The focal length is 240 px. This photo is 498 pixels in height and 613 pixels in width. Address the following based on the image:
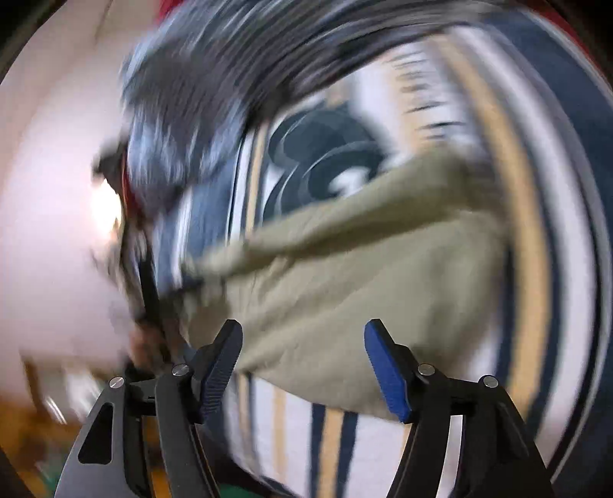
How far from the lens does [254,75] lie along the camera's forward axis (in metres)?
0.29

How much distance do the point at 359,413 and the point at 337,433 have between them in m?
0.04

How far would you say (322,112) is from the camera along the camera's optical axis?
285mm

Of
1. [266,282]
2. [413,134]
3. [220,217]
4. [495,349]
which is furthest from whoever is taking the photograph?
[220,217]

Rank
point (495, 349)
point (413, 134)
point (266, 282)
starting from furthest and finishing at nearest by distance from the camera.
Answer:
point (266, 282), point (413, 134), point (495, 349)

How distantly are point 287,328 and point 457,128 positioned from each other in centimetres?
26.8

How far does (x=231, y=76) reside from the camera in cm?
29.7

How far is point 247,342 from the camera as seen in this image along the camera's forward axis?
29.7 centimetres

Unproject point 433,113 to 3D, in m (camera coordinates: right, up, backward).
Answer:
(0.123, 0.141, -0.172)

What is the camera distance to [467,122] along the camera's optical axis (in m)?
0.15

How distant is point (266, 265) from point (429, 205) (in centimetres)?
19.8

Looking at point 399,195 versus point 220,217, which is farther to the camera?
point 220,217

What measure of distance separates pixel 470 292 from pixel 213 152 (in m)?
0.54

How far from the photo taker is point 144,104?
348 mm

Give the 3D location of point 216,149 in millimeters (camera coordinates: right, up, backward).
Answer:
(-204, 248, -462)

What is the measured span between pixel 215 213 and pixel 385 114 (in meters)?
0.38

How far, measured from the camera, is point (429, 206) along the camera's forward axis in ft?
0.55

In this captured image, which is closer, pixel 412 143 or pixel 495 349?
pixel 495 349

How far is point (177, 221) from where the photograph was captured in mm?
680

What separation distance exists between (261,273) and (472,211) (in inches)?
9.57

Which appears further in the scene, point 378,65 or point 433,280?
point 378,65

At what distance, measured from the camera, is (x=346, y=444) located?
0.578 feet

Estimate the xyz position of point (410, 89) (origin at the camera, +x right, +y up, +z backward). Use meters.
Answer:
(0.114, 0.186, -0.189)
